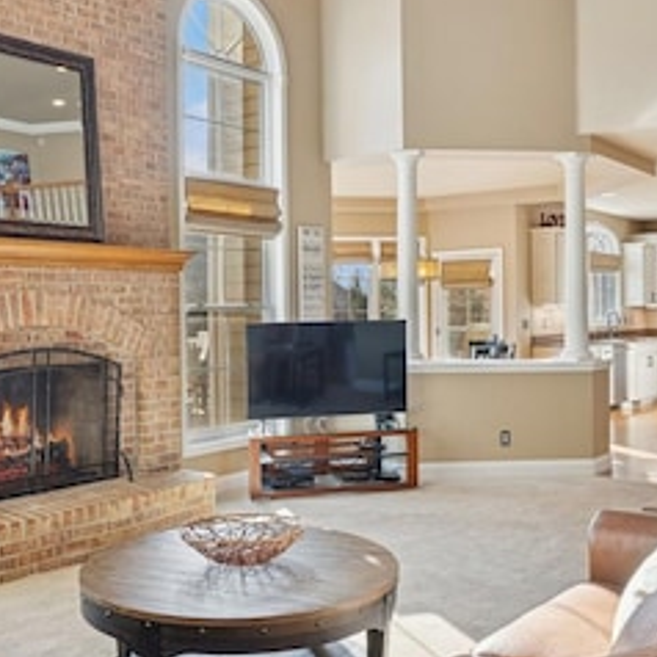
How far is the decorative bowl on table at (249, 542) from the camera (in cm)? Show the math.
Opposite edges: (179, 535), (303, 531)
True size ≈ 38.9 cm
Apparent size = √((303 - 179)² + (535 - 531)²) = 124 px
Focal length ≈ 910 px
Depth = focal length × true size / apparent size = 910 × 38.9 / 124 = 285.5 cm
